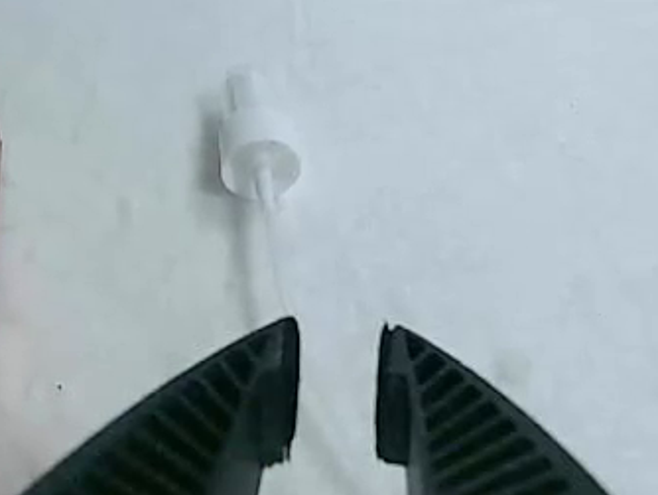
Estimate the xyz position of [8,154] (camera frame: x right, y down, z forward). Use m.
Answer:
(-0.101, -0.029, 0.282)

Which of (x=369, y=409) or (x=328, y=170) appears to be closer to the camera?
(x=369, y=409)

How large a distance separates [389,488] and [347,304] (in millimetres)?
56

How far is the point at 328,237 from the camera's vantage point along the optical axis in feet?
0.913

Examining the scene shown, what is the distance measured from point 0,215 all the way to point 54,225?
1.7 centimetres

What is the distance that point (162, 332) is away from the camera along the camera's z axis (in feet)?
0.822

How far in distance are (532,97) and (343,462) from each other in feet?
0.537

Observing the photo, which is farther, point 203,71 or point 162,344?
point 203,71

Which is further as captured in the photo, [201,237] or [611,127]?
[611,127]

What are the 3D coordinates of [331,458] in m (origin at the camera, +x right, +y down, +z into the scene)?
(0.001, 0.055, 0.235)

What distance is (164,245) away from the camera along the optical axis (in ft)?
0.879

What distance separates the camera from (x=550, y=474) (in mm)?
102

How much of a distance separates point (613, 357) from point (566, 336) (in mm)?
15

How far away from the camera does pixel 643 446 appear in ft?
0.808

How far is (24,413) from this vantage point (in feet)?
0.764

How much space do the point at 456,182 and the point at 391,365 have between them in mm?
176

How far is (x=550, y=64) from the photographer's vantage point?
0.342m

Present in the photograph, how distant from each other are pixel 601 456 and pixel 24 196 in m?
0.185

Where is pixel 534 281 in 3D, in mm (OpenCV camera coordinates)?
(64, 10, 277)

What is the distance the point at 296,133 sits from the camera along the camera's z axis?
30.3cm

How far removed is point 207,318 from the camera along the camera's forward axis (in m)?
0.255
